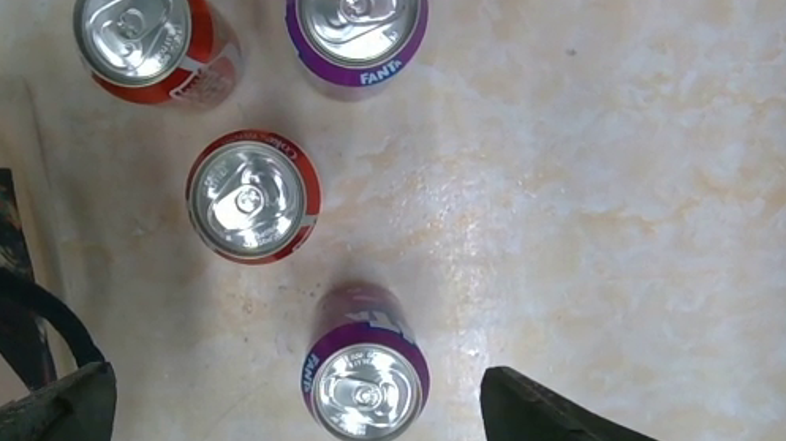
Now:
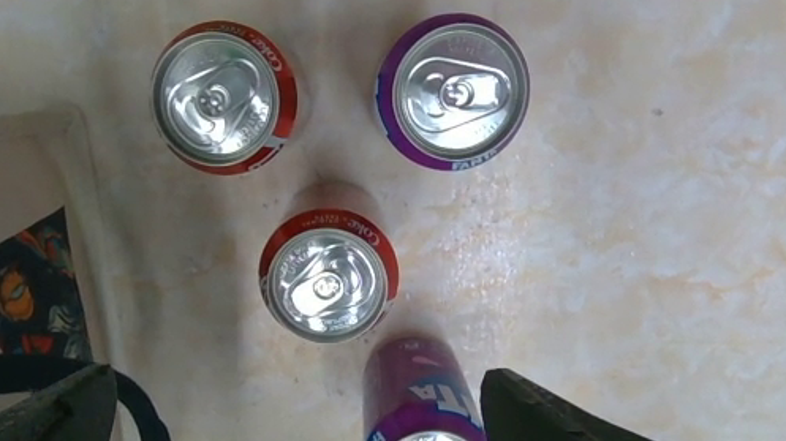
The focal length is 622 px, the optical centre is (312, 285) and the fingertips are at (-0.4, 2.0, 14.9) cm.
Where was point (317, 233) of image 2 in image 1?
[234, 146]
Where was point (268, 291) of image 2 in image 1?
[192, 212]
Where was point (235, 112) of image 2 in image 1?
[151, 35]
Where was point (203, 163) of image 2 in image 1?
[123, 85]
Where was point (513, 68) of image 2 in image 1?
out of view
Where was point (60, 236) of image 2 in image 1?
[5, 189]
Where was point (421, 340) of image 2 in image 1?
[364, 286]
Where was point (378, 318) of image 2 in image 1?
[299, 232]
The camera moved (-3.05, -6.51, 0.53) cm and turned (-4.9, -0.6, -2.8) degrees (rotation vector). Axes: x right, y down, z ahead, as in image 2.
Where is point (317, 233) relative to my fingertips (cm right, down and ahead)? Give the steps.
In image 1: (234, 146)
Lens distortion: small
With the camera's turn undone = (234, 146) rotated by (4.9, 0.6, 2.8) degrees = (247, 86)
Shift in y = 86 − 233 = -147 px
Pixels from centre = 86 − 285 = -199 px
Depth = (focal length × move down − pixels from centre × move ahead) / shift = (622 × (-6.51) − (-199) × 0.53) / (-147) = (-4049.22 − (-105.47)) / (-147) = -3943.75 / (-147) = 26.8 cm
Right of the camera = (x − centre x) × depth / focal length = (317 − 312) × 26.8 / 622 = 0.2 cm
Down from the camera = (y − centre y) × depth / focal length = (233 − 285) × 26.8 / 622 = -2.2 cm
Offset = (right, down, depth) − fingertips = (0.2, -2.2, 26.8) − (-0.4, 2.0, 14.9) = (0.6, -4.2, 11.9) cm
Would the fingertips close on that exact spot? no
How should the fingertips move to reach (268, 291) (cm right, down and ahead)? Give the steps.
In image 1: (192, 212)
Lens distortion: small
With the camera's turn undone = (192, 212) rotated by (4.9, 0.6, 2.8) degrees = (202, 152)
Shift in y = 152 − 291 = -139 px
Pixels from centre = 152 − 285 = -133 px
Depth = (focal length × move down − pixels from centre × move ahead) / shift = (622 × (-6.51) − (-133) × 0.53) / (-139) = (-4049.22 − (-70.49)) / (-139) = -3978.73 / (-139) = 28.6 cm
Right of the camera = (x − centre x) × depth / focal length = (268 − 312) × 28.6 / 622 = -2.0 cm
Down from the camera = (y − centre y) × depth / focal length = (291 − 285) × 28.6 / 622 = 0.3 cm
Offset = (right, down, depth) − fingertips = (-2.0, 0.3, 28.6) − (-0.4, 2.0, 14.9) = (-1.6, -1.7, 13.7) cm
Would the fingertips close on that exact spot? no
